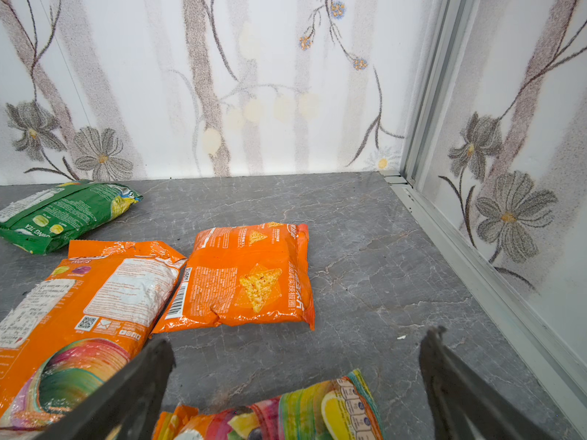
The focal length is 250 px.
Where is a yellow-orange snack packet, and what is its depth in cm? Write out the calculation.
Pixel: (245, 281)
Endpoints: (231, 227), (233, 325)
Size in pixels = sqrt((233 - 231)^2 + (325 - 227)^2) = 98 px
True size ≈ 10.1 cm
Depth = focal length * true size / size in pixels = 250 * 10.1 / 98 = 25.8 cm
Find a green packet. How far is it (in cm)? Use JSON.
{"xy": [40, 222], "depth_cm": 29.6}
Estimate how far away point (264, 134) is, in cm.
47.2
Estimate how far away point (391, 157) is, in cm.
51.6
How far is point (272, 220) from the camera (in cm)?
35.6
